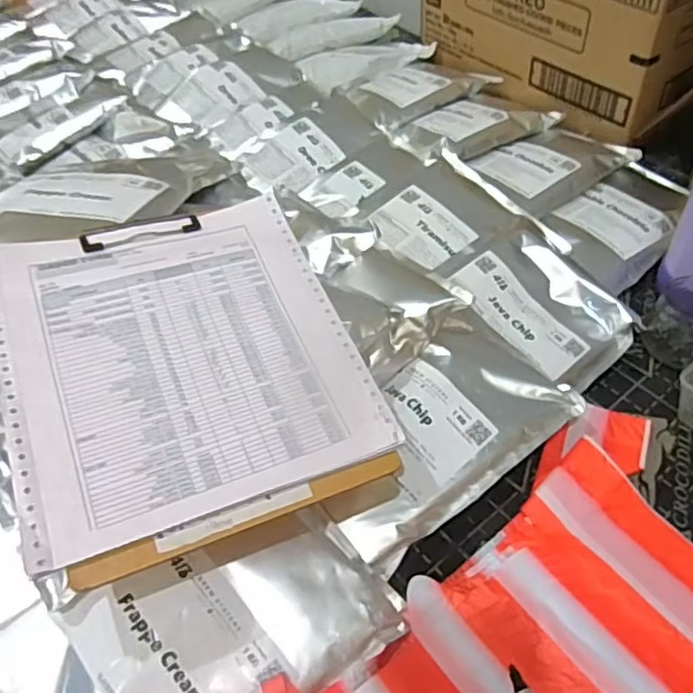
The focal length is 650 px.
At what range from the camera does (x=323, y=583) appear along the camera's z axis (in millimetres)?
496

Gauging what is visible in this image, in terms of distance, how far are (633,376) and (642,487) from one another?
0.136 meters

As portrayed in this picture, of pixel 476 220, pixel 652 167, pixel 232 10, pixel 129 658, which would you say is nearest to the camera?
pixel 129 658

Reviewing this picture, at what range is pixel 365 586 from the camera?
1.633ft

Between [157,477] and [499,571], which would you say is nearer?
[157,477]

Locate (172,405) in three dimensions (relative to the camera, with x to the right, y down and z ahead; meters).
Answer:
(-0.120, 0.043, 0.478)

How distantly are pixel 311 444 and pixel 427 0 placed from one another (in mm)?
947

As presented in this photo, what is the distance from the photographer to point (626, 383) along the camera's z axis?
655 mm

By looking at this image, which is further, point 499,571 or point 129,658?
point 499,571

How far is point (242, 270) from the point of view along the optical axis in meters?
0.569

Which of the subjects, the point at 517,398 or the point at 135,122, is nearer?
the point at 517,398

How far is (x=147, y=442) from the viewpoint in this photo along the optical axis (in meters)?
0.456

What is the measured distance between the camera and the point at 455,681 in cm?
47.2

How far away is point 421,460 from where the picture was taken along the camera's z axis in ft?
1.817

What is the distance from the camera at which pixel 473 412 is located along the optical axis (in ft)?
1.881

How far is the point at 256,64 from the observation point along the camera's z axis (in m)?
1.015

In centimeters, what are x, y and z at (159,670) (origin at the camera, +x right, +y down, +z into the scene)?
(-12.4, 22.2, 45.4)

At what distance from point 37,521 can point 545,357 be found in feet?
1.507

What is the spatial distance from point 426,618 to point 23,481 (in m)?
0.302

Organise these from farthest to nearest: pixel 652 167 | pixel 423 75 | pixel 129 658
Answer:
pixel 423 75 → pixel 652 167 → pixel 129 658

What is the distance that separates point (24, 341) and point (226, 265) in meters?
0.162

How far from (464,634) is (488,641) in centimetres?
1.9

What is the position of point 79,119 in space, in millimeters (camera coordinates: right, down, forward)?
(-352, -304, 936)
